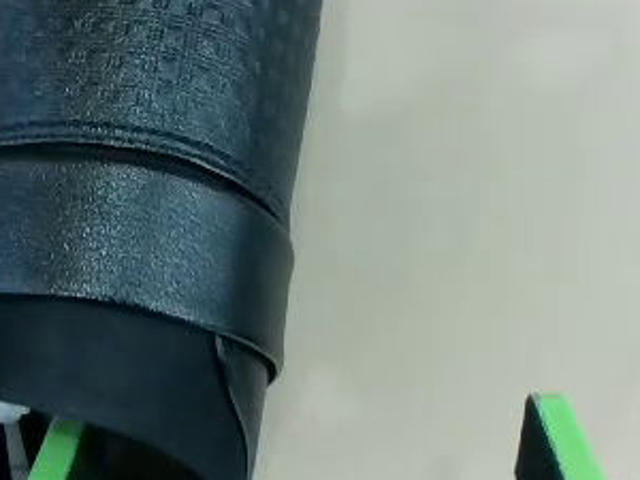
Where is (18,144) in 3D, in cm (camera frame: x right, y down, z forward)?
(-4.9, -1.5, 11.8)

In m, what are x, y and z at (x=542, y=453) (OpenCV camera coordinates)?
(0.037, 0.036, 0.123)

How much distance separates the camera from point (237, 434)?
12.5cm

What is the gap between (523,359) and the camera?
0.769 feet

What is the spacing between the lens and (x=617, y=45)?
200 millimetres

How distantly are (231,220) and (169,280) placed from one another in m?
0.01

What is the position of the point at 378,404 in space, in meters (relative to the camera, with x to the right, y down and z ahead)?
(0.018, 0.051, 0.235)

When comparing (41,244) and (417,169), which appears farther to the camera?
(417,169)

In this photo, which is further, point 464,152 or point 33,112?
point 464,152

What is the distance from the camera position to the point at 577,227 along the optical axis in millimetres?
219

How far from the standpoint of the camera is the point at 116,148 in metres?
0.12

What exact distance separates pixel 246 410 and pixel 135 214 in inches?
1.52

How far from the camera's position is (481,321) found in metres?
0.23

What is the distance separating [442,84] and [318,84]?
33mm

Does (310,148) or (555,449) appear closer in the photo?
(555,449)

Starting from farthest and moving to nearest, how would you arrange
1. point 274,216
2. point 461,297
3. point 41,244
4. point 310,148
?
1. point 461,297
2. point 310,148
3. point 274,216
4. point 41,244

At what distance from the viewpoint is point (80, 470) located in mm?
113

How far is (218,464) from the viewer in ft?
0.40

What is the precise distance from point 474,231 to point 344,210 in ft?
0.12

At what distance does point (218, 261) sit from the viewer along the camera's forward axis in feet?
0.39

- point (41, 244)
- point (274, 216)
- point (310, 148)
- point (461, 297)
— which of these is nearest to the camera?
point (41, 244)

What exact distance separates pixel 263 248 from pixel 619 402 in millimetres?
171

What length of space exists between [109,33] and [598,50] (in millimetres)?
138
